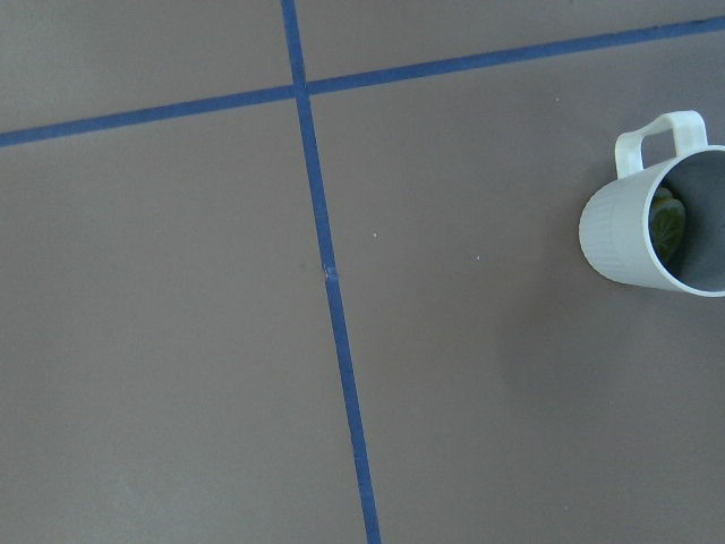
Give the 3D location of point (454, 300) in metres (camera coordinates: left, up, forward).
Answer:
(-0.068, -0.019, 0.389)

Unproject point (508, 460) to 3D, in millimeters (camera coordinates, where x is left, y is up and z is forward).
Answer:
(-108, -138, 391)

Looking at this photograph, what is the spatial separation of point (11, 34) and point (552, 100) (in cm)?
40.0

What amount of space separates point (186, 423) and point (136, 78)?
0.26 meters

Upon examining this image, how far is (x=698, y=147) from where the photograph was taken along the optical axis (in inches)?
11.84

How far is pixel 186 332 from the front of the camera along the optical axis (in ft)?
1.27

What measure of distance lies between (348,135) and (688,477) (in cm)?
35.9

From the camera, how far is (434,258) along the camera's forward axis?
38.8 cm

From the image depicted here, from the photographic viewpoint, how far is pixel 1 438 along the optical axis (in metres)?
0.39

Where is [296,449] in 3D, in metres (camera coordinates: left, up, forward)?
(0.049, -0.129, 0.390)

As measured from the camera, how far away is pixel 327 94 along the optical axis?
38.6 cm

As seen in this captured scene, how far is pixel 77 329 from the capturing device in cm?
38.8

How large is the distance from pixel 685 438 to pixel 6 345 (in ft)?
1.67

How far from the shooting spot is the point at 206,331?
0.39 metres

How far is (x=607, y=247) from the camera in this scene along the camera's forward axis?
34.4 centimetres

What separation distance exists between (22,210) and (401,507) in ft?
1.17

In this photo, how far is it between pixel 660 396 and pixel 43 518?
18.45 inches

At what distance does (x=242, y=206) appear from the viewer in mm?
387
